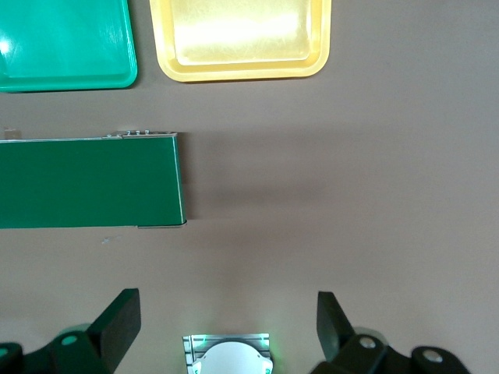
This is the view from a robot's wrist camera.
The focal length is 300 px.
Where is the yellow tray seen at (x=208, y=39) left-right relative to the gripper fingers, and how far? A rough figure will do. 5 centimeters left
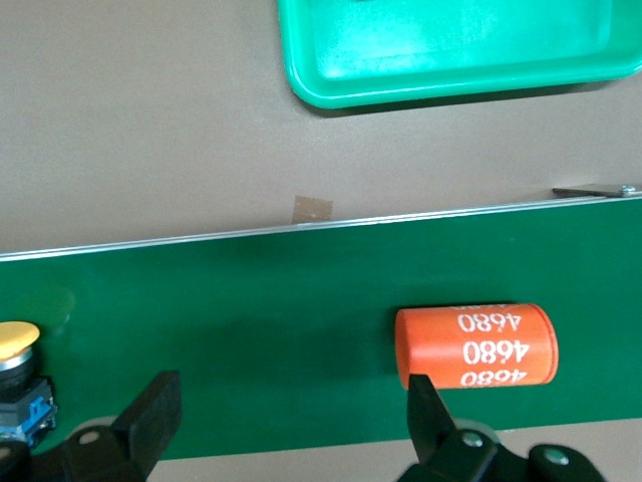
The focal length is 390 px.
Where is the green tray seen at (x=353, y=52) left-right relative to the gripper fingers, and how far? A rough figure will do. 3 centimeters right
